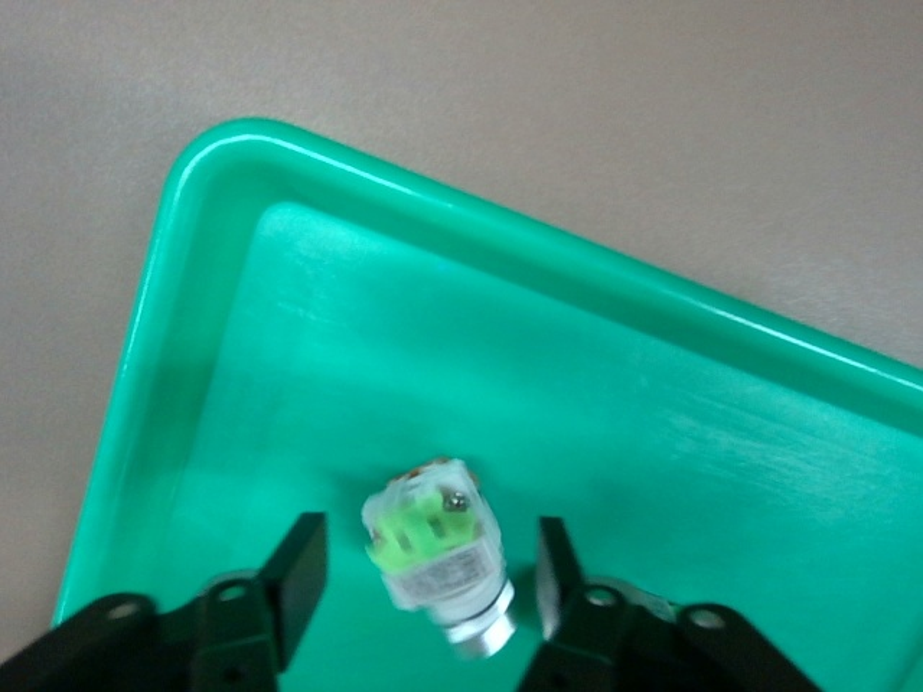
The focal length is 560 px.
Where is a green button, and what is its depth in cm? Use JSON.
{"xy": [439, 551], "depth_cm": 17.8}
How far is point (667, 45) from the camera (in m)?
0.178
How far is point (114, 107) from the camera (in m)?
0.178
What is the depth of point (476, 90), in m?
0.179
